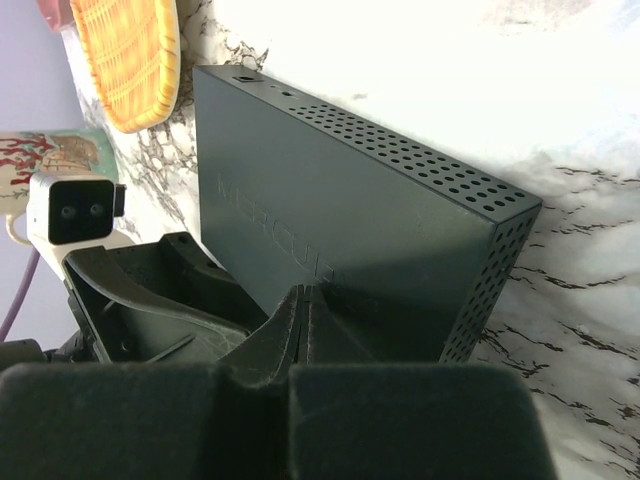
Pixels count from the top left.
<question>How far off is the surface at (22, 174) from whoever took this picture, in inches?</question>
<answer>16.4</answer>
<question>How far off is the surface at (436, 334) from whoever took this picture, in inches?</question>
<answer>4.3</answer>
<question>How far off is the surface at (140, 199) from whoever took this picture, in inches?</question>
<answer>17.0</answer>
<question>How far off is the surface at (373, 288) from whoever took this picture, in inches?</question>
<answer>4.9</answer>
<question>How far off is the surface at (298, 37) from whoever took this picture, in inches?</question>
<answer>6.1</answer>
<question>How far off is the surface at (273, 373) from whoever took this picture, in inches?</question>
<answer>2.8</answer>
